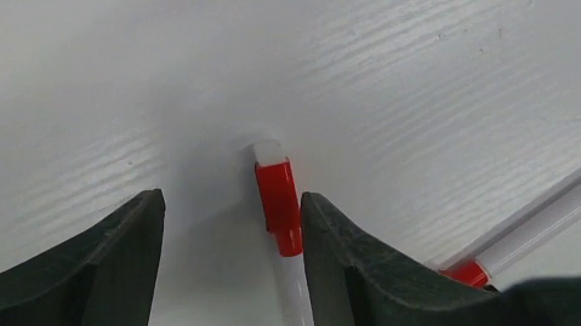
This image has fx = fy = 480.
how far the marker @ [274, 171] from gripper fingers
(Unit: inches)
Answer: 0.8
